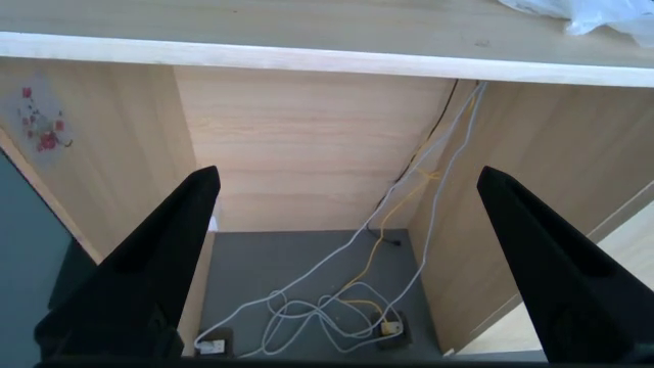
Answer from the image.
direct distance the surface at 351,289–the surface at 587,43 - 96.8 cm
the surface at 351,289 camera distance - 114.9 cm
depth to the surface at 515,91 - 74.3 cm
